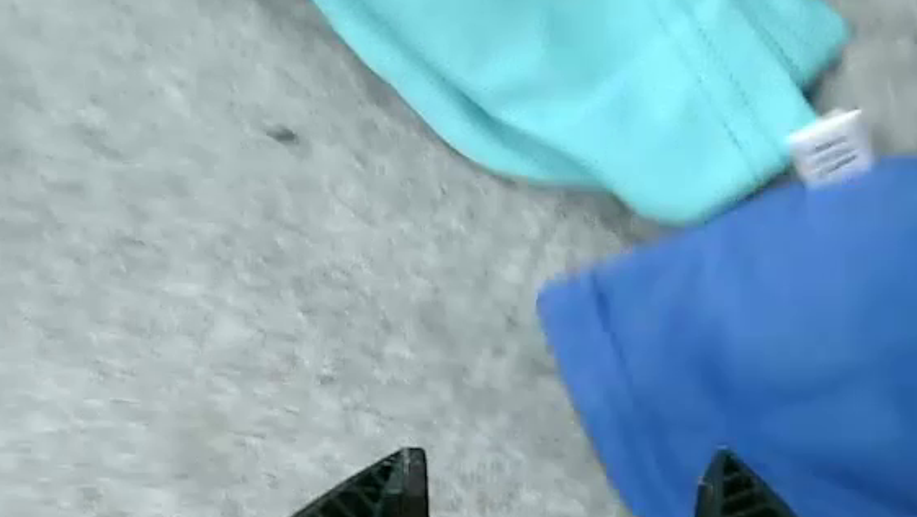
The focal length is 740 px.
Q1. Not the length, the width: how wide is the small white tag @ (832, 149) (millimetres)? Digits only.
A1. 18

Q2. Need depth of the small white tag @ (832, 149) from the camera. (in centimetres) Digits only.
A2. 18.0

